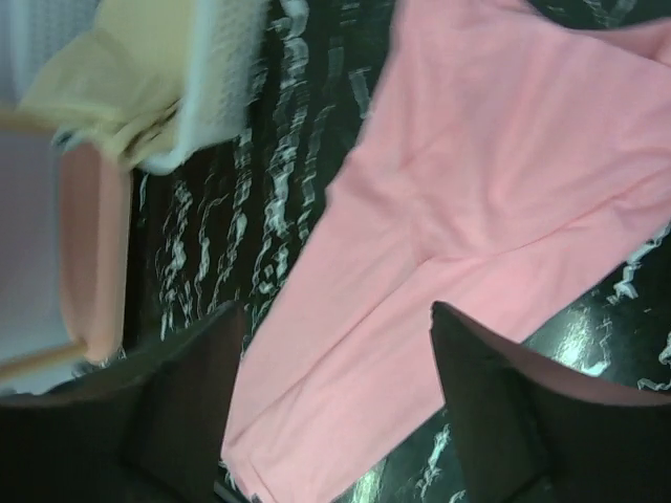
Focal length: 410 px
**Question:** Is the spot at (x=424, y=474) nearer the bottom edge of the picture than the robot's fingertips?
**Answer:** yes

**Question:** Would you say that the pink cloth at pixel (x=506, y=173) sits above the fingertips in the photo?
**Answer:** yes

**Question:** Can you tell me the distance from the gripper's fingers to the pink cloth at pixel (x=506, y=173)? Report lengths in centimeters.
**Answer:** ~21.9 cm

